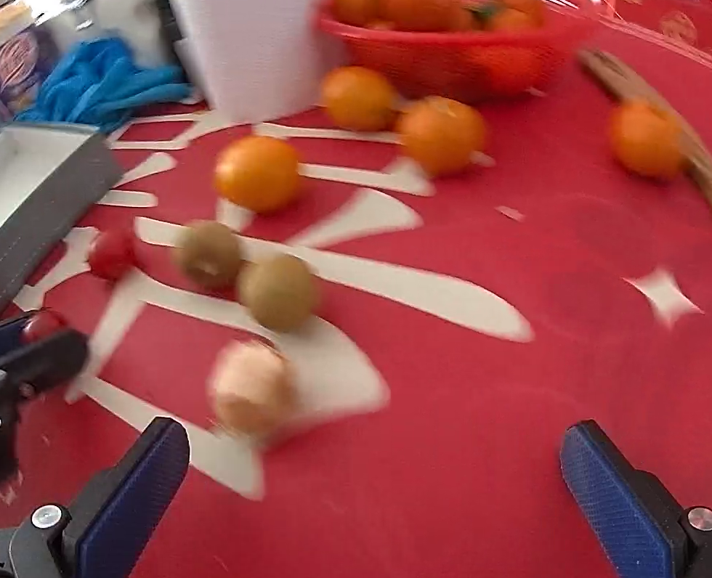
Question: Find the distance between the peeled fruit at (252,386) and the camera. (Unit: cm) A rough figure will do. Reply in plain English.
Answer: About 12 centimetres from the camera.

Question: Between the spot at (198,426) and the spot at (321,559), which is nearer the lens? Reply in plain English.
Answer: That's the spot at (321,559).

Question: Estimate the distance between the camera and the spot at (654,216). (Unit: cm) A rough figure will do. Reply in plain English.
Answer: Maybe 16 centimetres.

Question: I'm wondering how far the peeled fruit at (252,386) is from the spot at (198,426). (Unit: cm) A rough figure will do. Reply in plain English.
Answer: The distance is about 4 centimetres.

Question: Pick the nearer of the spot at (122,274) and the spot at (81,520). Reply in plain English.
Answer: The spot at (81,520) is nearer.

